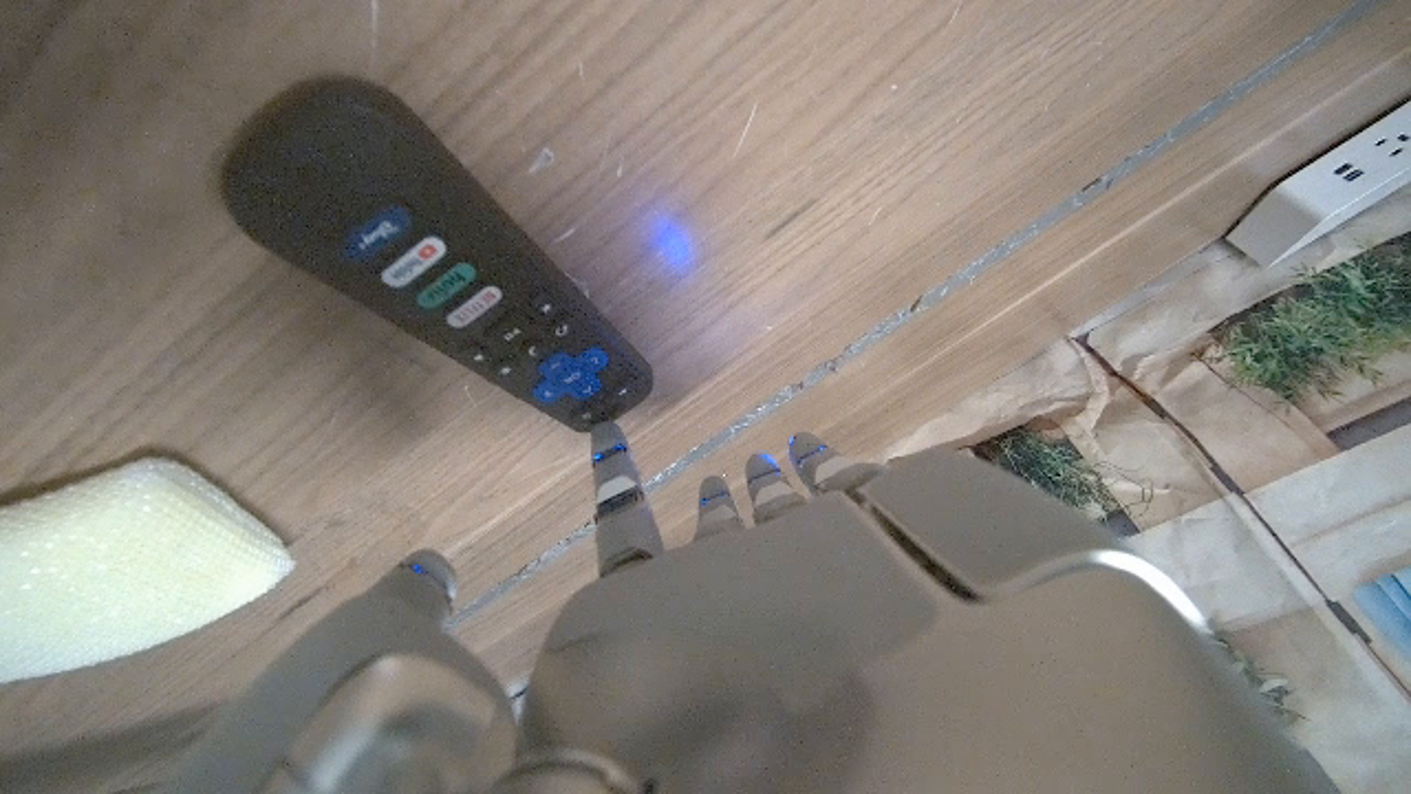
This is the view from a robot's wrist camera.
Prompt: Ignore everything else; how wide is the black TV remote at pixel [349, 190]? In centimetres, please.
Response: 4.1 cm

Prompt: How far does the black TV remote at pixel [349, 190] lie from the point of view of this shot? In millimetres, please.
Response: 103 mm

